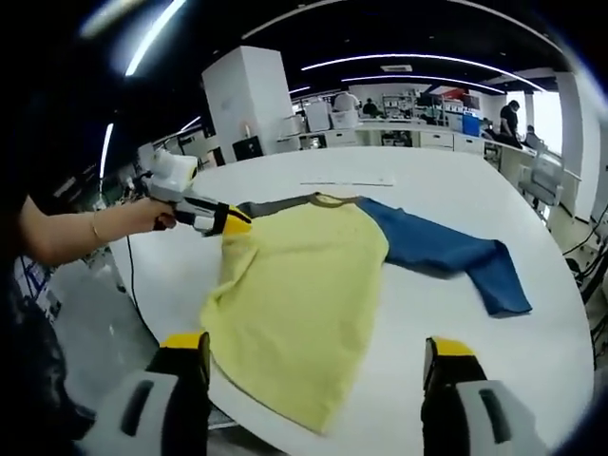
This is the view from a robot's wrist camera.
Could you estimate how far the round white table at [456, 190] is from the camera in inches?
Around 16.7 inches.

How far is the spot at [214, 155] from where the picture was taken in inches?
Around 122.0 inches.

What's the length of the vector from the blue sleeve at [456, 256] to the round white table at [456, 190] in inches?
Around 12.1 inches.

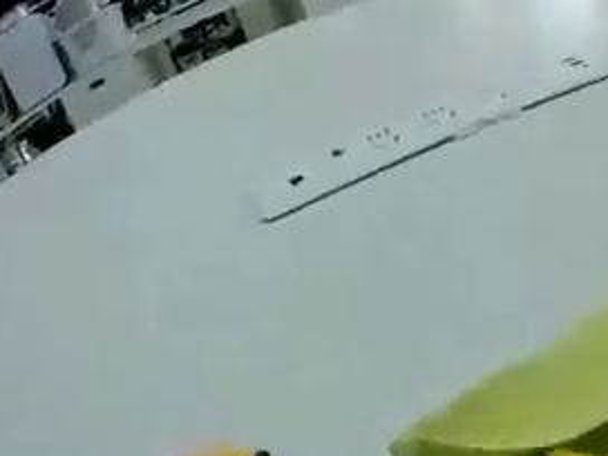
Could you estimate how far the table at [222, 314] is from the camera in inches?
Around 8.7 inches.

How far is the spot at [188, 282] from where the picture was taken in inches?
Around 10.0 inches.

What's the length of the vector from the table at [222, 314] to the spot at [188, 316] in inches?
Around 0.8 inches.

